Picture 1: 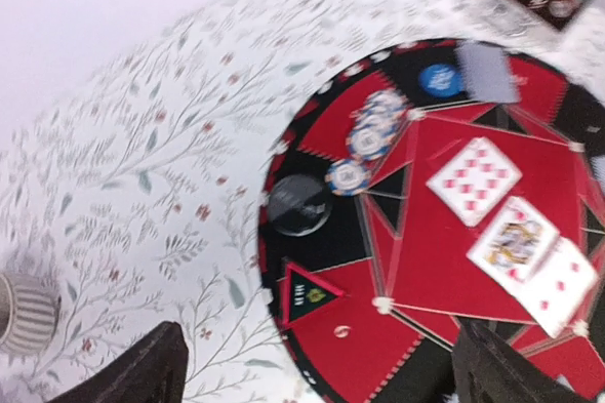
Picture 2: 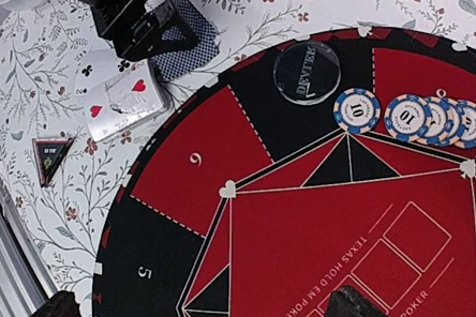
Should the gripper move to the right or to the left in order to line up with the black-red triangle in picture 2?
left
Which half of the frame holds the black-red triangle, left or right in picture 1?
right
